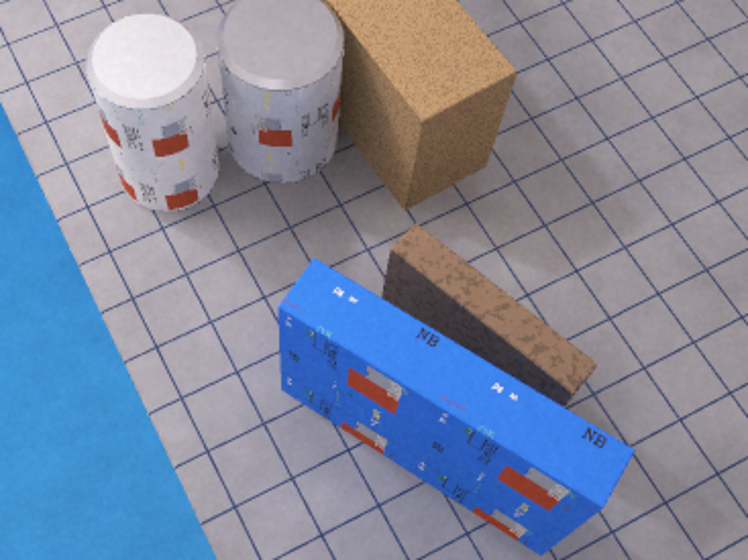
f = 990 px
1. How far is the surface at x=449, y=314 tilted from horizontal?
90°.
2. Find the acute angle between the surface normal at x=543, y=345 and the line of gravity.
0°.
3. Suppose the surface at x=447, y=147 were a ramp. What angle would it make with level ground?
90°.
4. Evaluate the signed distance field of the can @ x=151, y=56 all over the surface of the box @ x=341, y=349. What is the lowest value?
125 mm.
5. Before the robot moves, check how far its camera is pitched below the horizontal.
64°.
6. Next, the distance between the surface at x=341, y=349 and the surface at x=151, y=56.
203 mm.
